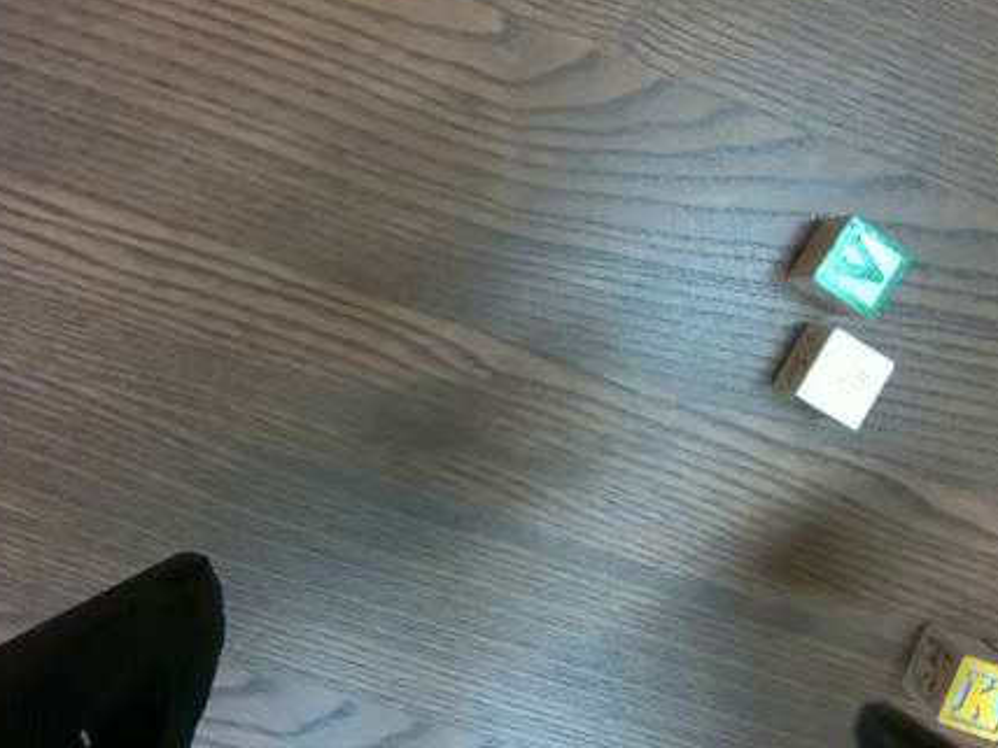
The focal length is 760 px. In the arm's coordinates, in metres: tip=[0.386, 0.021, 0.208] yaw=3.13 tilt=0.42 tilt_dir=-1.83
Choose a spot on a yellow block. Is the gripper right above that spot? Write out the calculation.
Yellow block: at (980, 704)
Where the gripper would land: (546, 388)
Gap right in the image ≈ 0.173 m
Gap up in the image ≈ -0.125 m
Image right, in the arm's axes = (cos(yaw), sin(yaw)) = (cos(3.13), sin(3.13)) = (-1.000, 0.012)
Image up, in the arm's axes = (-sin(yaw), cos(yaw)) = (-0.012, -1.000)
Move = gap right × image right + gap up × image up = 0.173 × (-1.000, 0.012) + (-0.125) × (-0.012, -1.000) = (-0.171, 0.127) m
Goal = tip + move = (0.386, 0.021) + (-0.171, 0.127) = (0.215, 0.148) m
Length of the move = √((-0.171)² + 0.127²) = 0.213 m
Lined up (within 0.02 m)? 0.213 ≥ 0.02, so no
